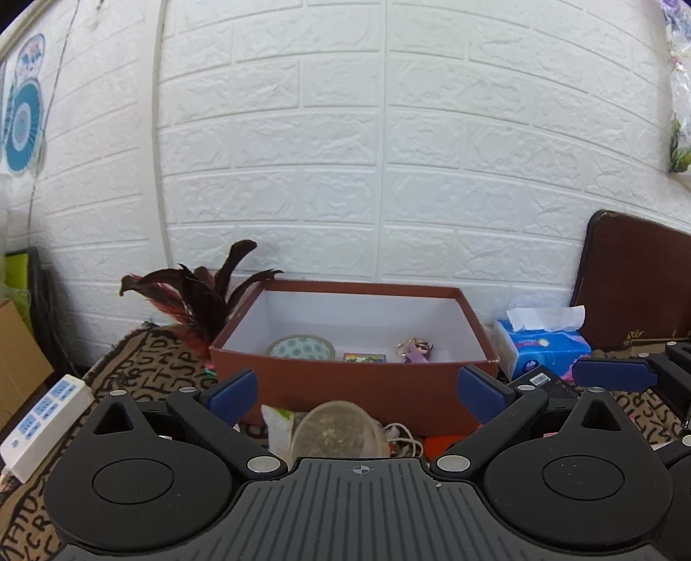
Who is nearer to the camera, the point at (430,439) or the point at (568,345)?
[A] the point at (568,345)
[B] the point at (430,439)
Answer:
[B]
Checking: how far is the point at (519,341) from my camera right now?
[A] 732 millimeters
[B] 396 millimeters
Answer:
[B]
closest to cam between the point at (330,73) and the point at (277,436)?
[A] the point at (330,73)
[B] the point at (277,436)
Answer:
[B]
Determine whether the point at (468,255) is located at a distance greater than 620 millimeters from the camera.
[A] Yes
[B] No
Answer:
[B]
Distance, the point at (277,436) to the point at (519,341)?
[A] 150 millimeters
[B] 69 millimeters
[C] 32 millimeters
[D] 325 millimeters
Answer:
[D]
